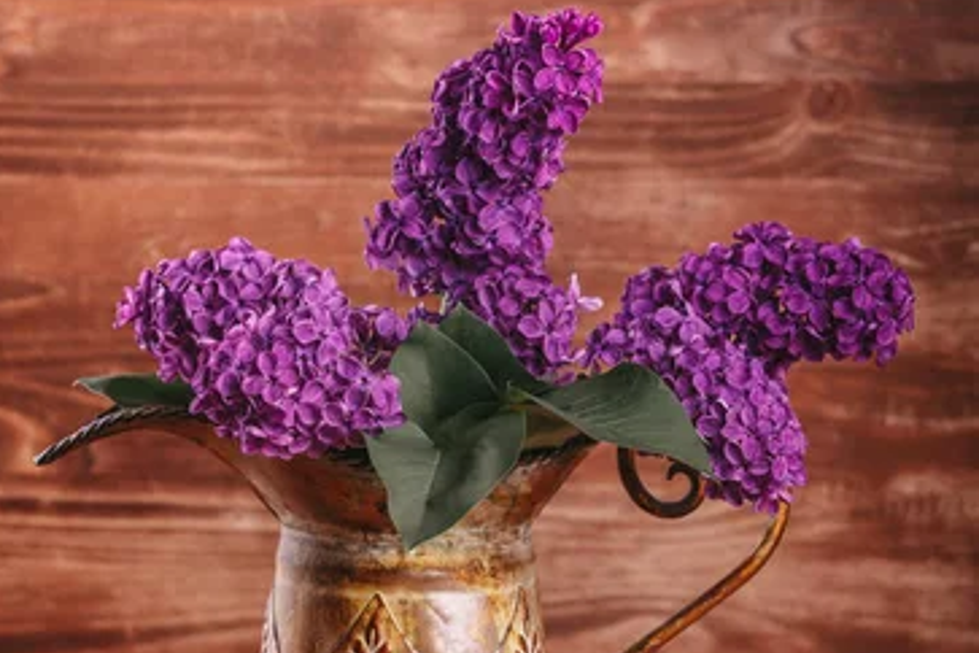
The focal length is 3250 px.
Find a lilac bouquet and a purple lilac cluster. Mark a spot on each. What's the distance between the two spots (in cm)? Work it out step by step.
Lilac bouquet: at (505, 317), depth ≈ 118.0 cm
Purple lilac cluster: at (494, 182), depth ≈ 117.0 cm
Difference in the image plane ≈ 4.8 cm
Depth difference = 118.0 - 117.0 = 1.0 cm
Total distance = sqrt(difference in the image plane^2 + depth difference^2) = sqrt(4.8^2 + 1.0^2) = 4.9 cm
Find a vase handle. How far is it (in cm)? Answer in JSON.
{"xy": [659, 632], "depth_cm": 123.6}
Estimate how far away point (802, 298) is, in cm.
119.6
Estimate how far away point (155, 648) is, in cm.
163.2
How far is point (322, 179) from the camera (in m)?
1.611
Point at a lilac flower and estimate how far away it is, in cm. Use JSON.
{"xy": [268, 349], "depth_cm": 110.2}
